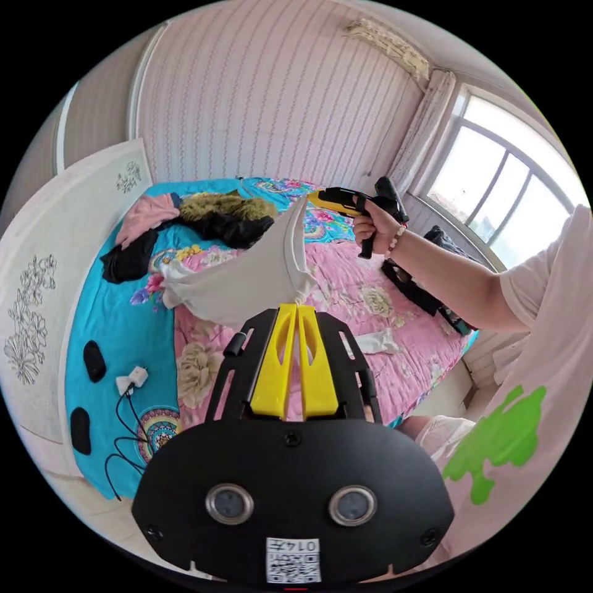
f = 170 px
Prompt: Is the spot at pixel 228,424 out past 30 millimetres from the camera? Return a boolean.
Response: true

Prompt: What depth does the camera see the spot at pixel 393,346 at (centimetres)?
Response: 61.9 centimetres

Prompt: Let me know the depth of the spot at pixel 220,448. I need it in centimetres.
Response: 4.1 centimetres

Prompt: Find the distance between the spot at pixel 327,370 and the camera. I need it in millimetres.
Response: 75 millimetres

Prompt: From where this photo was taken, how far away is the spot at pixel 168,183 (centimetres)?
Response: 113.3 centimetres

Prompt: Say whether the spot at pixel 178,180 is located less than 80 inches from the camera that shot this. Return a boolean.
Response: true

